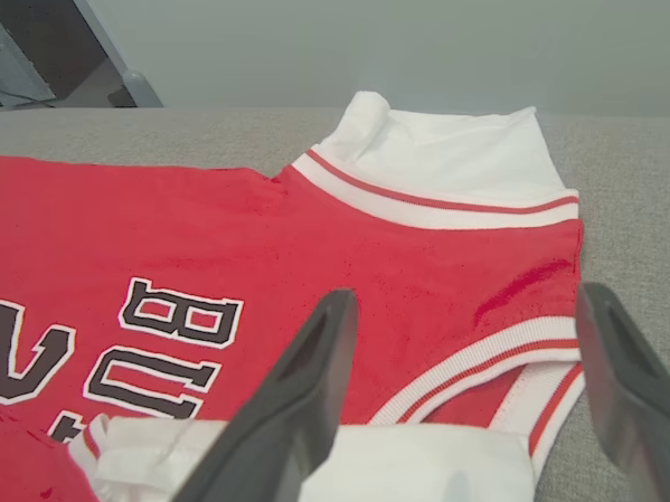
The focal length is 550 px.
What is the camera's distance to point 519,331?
196mm

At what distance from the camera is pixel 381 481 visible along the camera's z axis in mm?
172

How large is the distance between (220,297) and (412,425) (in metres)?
0.11

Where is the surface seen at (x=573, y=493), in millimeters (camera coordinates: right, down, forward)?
(71, 73, 158)

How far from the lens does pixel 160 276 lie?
0.28 metres

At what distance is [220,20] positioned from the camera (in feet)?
2.23

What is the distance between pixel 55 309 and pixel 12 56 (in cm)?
104.5

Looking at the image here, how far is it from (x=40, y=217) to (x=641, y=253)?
327 millimetres

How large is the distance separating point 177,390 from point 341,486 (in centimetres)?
8.5

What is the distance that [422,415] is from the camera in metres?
0.19

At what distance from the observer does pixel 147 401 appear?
0.759 ft

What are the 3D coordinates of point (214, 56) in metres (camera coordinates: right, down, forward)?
(-0.150, -0.247, 0.729)

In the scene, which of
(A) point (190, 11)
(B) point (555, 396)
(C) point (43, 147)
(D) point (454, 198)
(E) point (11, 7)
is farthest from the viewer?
(E) point (11, 7)

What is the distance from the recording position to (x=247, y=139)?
0.39 meters

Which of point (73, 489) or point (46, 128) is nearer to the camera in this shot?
point (73, 489)

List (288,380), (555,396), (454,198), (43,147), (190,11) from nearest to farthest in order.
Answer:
(288,380), (555,396), (454,198), (43,147), (190,11)

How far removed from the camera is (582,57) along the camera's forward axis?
51.9 centimetres

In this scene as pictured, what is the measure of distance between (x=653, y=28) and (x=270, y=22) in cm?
42.6

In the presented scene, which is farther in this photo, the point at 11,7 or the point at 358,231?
the point at 11,7

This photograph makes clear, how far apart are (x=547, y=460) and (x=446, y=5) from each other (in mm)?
503

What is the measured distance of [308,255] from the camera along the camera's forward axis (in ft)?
0.86

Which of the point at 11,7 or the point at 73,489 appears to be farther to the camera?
the point at 11,7

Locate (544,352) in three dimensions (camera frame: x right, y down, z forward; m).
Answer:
(0.073, 0.037, 0.187)
